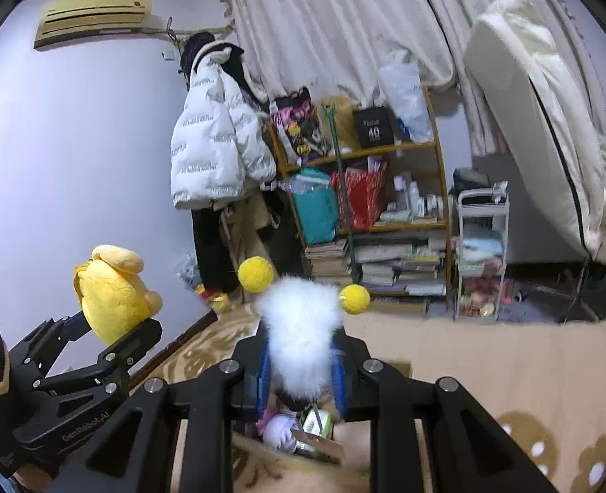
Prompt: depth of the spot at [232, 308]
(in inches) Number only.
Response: 50.0

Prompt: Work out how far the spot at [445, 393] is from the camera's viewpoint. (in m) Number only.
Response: 0.060

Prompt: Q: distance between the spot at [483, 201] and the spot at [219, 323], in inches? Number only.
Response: 35.9

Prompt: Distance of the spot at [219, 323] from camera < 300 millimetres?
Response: no

